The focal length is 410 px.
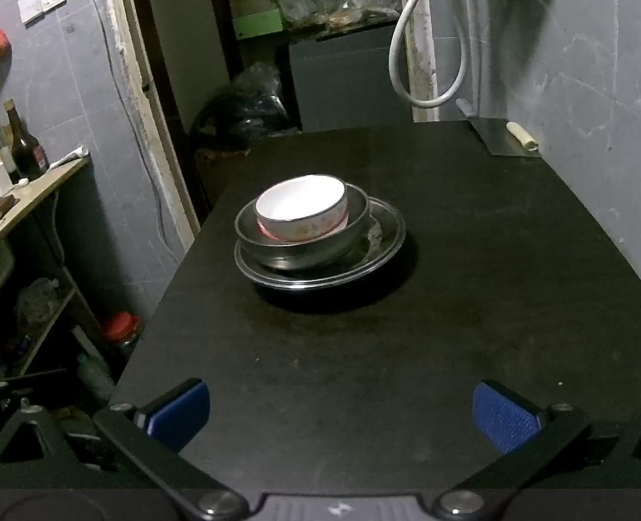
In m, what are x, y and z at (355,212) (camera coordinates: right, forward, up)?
(0.031, 0.371, 0.043)

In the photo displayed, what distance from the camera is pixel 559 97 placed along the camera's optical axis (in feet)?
1.563

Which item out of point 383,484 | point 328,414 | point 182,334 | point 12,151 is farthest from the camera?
point 12,151

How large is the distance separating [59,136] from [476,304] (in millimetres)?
1210

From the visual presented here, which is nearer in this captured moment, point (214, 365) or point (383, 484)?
point (383, 484)

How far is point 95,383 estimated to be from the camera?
117.2cm

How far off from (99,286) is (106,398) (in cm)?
38.7

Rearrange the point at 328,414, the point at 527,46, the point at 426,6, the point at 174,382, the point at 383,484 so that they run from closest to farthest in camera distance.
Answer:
the point at 383,484 < the point at 328,414 < the point at 174,382 < the point at 527,46 < the point at 426,6

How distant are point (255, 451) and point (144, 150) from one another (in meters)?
1.037

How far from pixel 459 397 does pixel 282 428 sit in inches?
4.46

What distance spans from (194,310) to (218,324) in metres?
0.036

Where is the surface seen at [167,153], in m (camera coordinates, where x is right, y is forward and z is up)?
(-0.435, 1.096, 0.305)

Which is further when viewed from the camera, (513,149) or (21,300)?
(21,300)

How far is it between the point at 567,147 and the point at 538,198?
4.86 inches

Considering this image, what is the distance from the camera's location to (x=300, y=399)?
0.261 m

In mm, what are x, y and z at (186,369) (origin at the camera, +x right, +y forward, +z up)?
(-104, 298, -82)

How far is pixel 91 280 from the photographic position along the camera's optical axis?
129.1 centimetres

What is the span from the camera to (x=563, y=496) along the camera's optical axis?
0.153 feet

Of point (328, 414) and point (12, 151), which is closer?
point (328, 414)

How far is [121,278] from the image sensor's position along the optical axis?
4.260 feet

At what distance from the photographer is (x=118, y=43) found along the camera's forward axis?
2.892ft

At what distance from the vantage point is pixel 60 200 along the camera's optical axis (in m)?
1.120

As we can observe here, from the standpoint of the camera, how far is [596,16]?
12.90 inches
